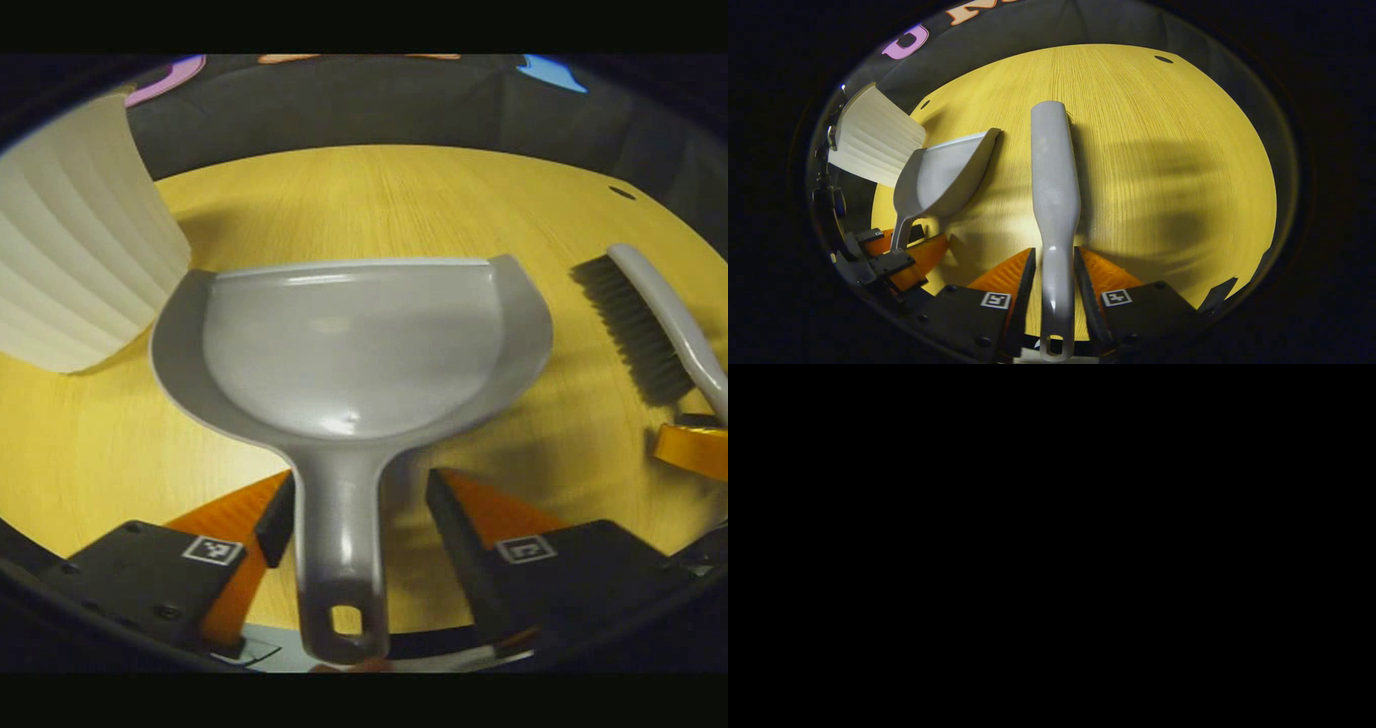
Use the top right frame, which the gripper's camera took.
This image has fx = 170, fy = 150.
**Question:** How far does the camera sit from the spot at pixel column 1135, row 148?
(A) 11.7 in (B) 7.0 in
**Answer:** (B)

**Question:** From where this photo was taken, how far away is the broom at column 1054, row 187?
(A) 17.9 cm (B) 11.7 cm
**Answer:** (B)

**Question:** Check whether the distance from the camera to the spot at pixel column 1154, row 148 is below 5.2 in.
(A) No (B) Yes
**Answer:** (A)

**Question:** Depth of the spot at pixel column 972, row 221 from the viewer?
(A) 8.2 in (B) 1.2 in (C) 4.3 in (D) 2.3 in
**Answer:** (A)

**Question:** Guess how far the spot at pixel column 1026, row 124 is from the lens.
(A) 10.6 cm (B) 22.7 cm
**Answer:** (B)

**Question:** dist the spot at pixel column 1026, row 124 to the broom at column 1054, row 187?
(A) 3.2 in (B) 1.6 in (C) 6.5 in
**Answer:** (C)

